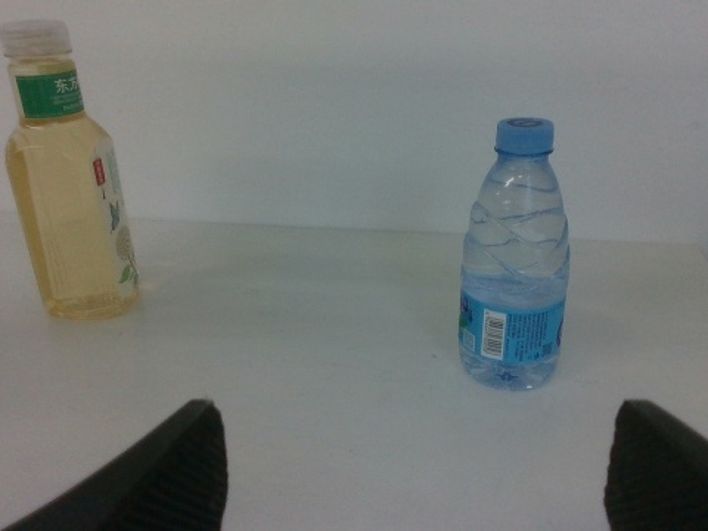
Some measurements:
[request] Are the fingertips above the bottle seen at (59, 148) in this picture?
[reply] no
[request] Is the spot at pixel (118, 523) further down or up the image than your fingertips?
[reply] down
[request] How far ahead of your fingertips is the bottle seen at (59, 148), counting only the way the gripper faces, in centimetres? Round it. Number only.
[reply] 34
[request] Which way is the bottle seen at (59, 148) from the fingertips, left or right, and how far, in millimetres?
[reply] left: 225
